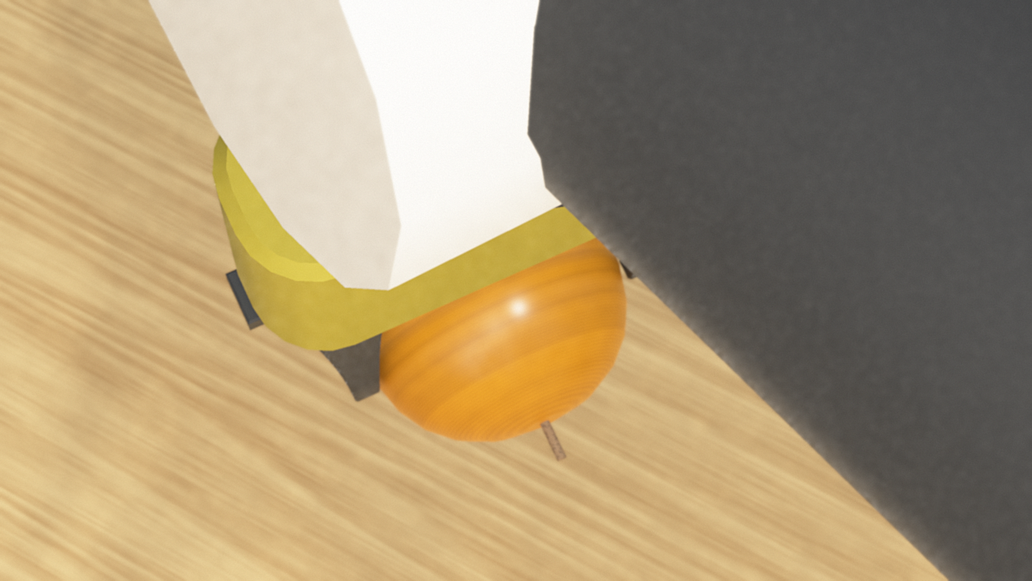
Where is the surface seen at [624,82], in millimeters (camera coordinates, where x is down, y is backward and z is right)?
(-26, -350, 14)

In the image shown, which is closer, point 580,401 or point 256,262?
point 256,262

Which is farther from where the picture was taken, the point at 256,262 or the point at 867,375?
the point at 256,262

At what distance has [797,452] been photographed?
2.837 feet

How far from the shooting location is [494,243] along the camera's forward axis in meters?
0.54

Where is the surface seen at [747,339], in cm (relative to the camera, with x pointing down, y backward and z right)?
(0.6, -34.6, 2.9)

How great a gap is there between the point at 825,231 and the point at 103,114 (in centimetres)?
63.5

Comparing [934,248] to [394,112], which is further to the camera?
[394,112]

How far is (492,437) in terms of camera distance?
69.5 cm

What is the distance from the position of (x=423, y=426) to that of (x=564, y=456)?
0.117 feet

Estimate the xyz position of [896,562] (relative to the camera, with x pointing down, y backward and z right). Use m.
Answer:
(0.082, -0.843, 0.114)

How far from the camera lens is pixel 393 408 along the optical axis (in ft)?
2.87

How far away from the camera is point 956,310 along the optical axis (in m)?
0.32

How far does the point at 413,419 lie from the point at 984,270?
1.287 ft

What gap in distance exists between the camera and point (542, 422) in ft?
2.29

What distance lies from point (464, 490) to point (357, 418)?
0.04m

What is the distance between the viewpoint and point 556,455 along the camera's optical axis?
2.279 ft

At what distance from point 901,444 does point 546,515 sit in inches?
20.80

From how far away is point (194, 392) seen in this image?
877 millimetres

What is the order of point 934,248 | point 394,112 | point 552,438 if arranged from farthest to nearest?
point 552,438, point 394,112, point 934,248

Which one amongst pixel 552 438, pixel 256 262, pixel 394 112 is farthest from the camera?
pixel 552 438

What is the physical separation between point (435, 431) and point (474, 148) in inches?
13.20

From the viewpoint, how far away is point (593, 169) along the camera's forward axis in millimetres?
361
